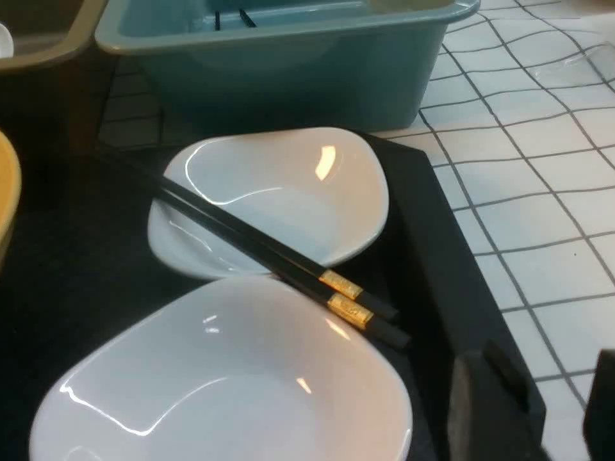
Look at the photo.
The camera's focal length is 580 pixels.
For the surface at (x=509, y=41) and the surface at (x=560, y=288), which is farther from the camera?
The surface at (x=509, y=41)
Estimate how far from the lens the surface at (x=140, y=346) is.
23.9 centimetres
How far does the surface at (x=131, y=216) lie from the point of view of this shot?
33.8 centimetres
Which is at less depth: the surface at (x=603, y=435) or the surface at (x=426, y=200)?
The surface at (x=603, y=435)
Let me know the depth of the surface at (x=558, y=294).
27.2 centimetres
